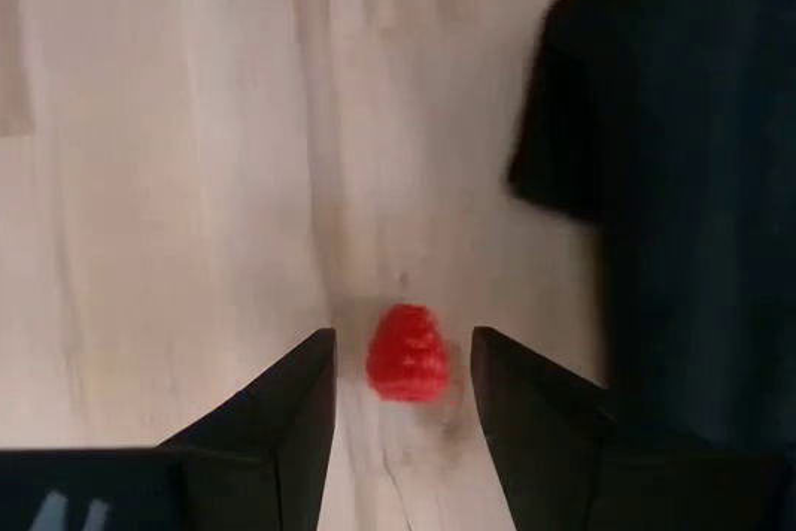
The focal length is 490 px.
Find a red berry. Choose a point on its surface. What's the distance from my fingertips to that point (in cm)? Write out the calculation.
Where the fingertips would meet: at (411, 346), depth ~ 10.9 cm
Red berry: at (409, 354), depth ~ 13.3 cm
Forward = object depth - fingertip depth = 13.3 - 10.9 = 2.4 cm
Right of the fingertips ~ 0.2 cm
Down from the fingertips ~ 0.6 cm
Straight-line distance = sqrt(forward**2 + right**2 + down**2) = sqrt(2.4**2 + 0.2**2 + 0.6**2) = 2.5 cm
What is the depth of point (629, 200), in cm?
11.7
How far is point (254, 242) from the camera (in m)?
0.145
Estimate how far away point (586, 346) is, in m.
0.142
